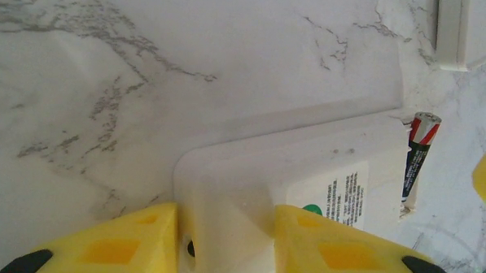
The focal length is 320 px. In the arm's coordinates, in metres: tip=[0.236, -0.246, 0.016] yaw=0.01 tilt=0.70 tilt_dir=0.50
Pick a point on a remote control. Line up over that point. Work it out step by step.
Remote control: at (291, 173)
Where the gripper would land: (227, 221)
Error right in the picture ≈ 0.014 m
Error up in the picture ≈ 0.016 m
Picture right, in the arm's axes = (cos(yaw), sin(yaw)) = (cos(0.01), sin(0.01)) = (1.000, 0.010)
Picture up, in the arm's axes = (-sin(yaw), cos(yaw)) = (-0.010, 1.000)
Move = error right × picture right + error up × picture up = 0.014 × (1.000, 0.010) + 0.016 × (-0.010, 1.000) = (0.014, 0.016) m
Goal = tip + move = (0.236, -0.246) + (0.014, 0.016) = (0.250, -0.230) m
Length of the move = √(0.014² + 0.016²) = 0.021 m
Already lined up (within 0.02 m)? 0.021 ≥ 0.02, so no
